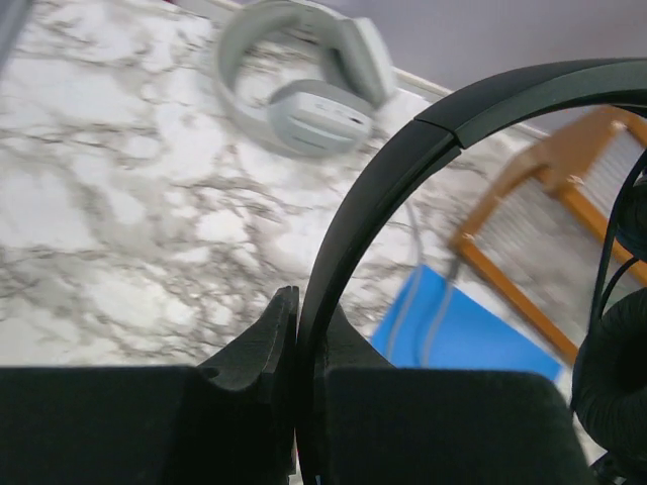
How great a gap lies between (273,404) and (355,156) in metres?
0.464

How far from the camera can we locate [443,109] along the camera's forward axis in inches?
3.31

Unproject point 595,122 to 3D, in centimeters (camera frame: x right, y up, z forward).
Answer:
(28.0, 13.0, 40.8)

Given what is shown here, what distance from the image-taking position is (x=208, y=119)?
465mm

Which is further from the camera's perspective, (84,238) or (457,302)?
(457,302)

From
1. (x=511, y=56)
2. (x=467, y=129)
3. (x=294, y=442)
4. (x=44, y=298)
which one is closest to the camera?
(x=467, y=129)

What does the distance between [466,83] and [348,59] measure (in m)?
0.198

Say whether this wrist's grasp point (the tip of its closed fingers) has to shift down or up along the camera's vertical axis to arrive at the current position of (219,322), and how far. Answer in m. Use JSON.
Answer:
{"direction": "down", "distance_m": 0.063}

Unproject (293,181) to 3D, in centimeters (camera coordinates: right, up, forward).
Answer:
(-4.0, 7.9, 47.8)

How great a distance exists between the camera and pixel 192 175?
0.450m

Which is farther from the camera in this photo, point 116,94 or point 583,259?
point 583,259

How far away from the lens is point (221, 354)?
0.280 ft

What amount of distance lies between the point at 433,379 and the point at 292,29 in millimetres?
551

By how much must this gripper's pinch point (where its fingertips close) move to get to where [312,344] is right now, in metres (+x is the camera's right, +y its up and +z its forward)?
(0.004, -0.003, -0.059)

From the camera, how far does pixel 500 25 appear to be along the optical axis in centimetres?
43.6

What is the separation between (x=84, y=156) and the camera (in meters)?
0.425

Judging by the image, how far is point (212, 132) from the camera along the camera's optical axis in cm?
46.4

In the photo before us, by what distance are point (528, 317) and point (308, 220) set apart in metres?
0.306

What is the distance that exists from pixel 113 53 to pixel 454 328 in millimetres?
517

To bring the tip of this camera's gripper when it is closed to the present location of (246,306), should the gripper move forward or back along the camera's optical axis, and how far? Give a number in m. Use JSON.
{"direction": "forward", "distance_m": 0.292}

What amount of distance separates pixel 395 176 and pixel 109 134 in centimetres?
45.1

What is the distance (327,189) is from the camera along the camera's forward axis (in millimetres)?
487

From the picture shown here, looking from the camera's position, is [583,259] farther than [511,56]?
Yes

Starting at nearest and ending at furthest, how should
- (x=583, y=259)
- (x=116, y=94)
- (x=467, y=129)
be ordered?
(x=467, y=129)
(x=116, y=94)
(x=583, y=259)

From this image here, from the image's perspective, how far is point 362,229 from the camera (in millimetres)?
82

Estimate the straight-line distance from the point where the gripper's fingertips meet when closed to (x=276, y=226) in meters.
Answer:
0.322

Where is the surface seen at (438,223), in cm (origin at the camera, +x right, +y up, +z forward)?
(14.5, 3.1, 51.6)
